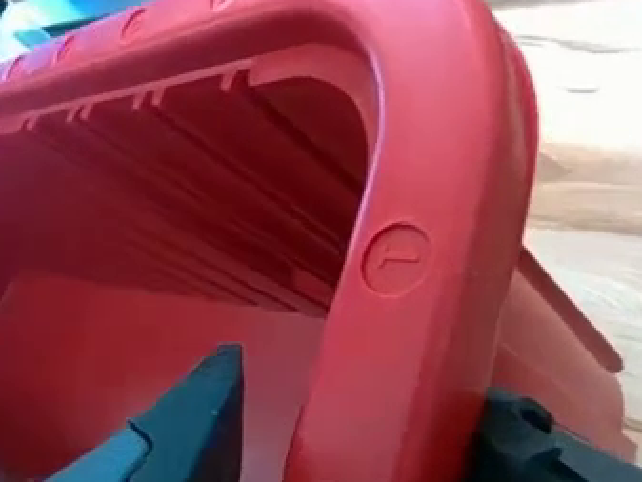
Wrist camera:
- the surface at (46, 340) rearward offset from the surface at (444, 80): 21.1 cm
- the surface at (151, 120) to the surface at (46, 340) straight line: 20.0 cm
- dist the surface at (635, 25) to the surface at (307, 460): 33.8 cm
